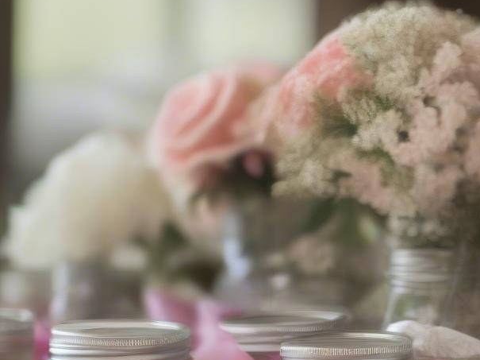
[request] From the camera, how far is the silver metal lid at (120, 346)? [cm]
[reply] Roughly 90.2 cm.
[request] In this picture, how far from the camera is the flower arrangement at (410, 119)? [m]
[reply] Roughly 0.941 m.
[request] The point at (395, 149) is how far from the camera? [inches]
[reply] Roughly 36.8 in.
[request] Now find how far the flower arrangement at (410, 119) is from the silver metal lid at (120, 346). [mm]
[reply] Roughly 205 mm.
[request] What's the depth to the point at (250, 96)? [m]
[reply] Roughly 1.162 m.
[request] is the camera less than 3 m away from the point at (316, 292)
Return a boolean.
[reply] True
